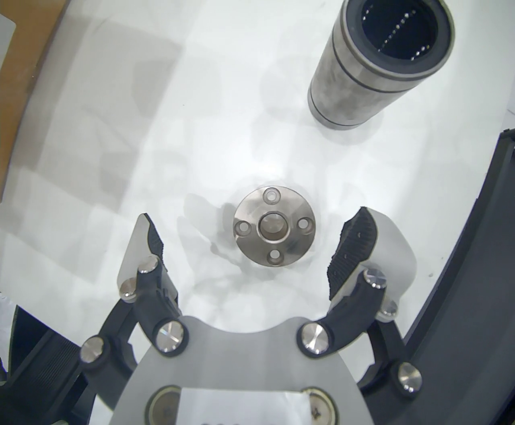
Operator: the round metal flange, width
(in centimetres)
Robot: 6 centimeters
